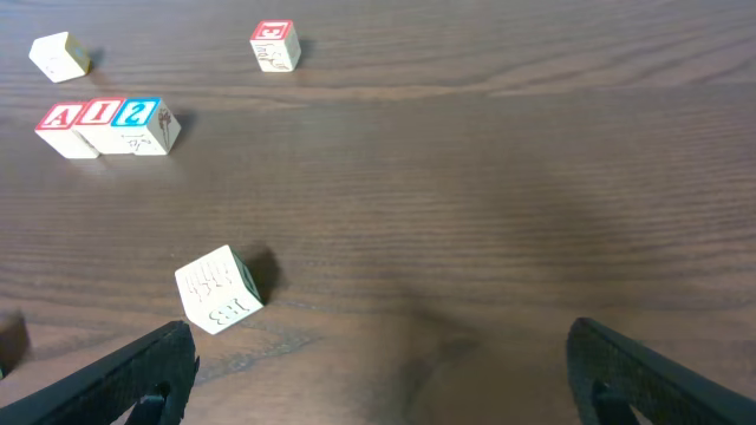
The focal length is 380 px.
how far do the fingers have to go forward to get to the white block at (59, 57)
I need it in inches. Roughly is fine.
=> Around 12 inches to go.
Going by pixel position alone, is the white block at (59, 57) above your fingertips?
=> Yes.
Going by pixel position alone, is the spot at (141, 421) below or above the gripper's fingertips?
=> The spot at (141, 421) appears below the gripper's fingertips in the photo.
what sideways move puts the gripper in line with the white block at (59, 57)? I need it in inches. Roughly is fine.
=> Estimate: 11 inches left.
